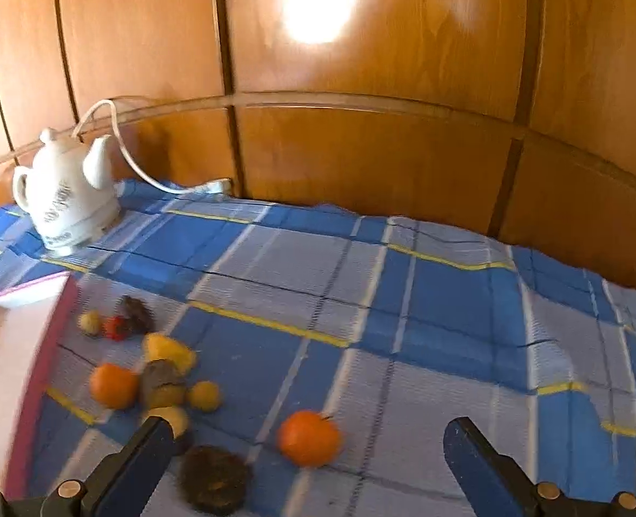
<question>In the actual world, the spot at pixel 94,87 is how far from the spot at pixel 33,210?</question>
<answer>0.265 meters</answer>
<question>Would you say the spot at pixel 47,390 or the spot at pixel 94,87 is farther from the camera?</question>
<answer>The spot at pixel 94,87</answer>
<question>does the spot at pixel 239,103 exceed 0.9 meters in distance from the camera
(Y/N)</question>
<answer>N</answer>
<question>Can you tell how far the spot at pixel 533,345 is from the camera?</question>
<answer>0.258 meters</answer>
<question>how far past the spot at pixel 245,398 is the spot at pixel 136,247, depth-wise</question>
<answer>0.165 meters</answer>
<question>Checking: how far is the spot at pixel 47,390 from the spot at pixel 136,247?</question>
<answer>0.227 meters</answer>
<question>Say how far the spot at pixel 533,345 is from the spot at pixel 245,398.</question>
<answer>0.265 meters</answer>
